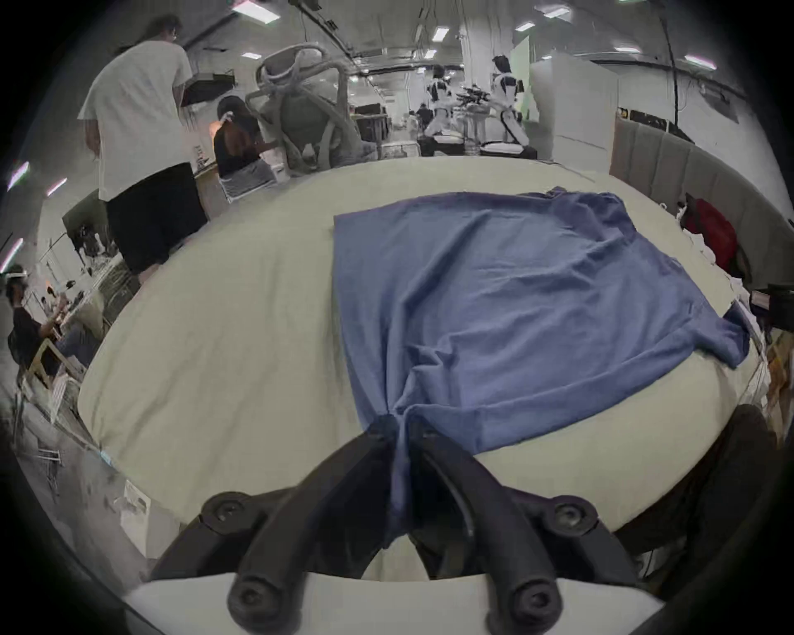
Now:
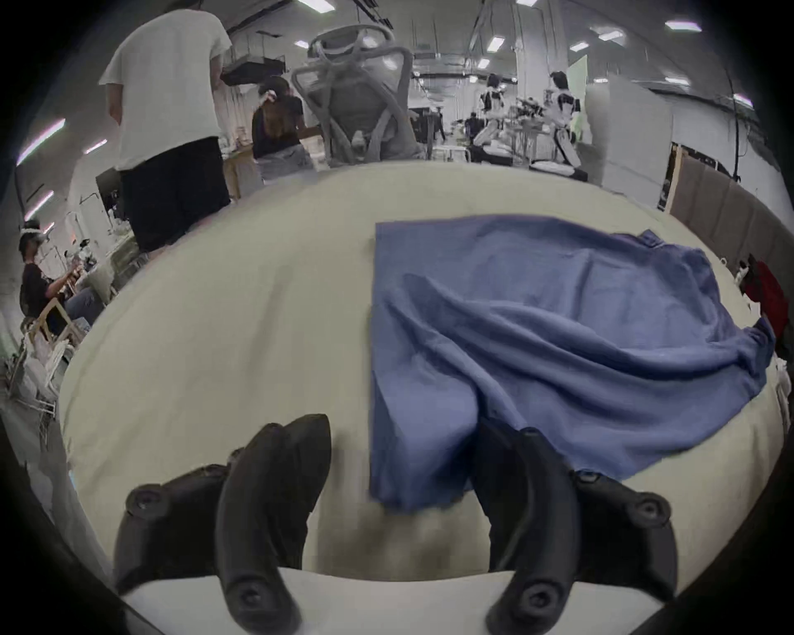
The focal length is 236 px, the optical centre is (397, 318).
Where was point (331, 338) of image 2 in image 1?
[306, 278]
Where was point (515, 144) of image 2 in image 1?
[467, 129]
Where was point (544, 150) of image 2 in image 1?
[495, 132]
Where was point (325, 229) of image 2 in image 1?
[295, 226]
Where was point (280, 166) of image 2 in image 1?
[244, 182]
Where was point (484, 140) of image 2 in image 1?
[434, 130]
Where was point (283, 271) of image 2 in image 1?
[271, 254]
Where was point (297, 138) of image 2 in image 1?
[257, 153]
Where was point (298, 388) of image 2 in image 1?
[290, 301]
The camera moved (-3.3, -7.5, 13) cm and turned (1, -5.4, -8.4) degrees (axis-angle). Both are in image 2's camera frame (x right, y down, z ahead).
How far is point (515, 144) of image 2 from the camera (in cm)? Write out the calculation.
Match in image 1: (467, 129)
Lens distortion: too large to triangulate
Estimated depth ≈ 270.1 cm
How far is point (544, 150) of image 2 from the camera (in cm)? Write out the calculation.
Match in image 1: (495, 132)
Lens distortion: too large to triangulate
Estimated depth ≈ 230.6 cm
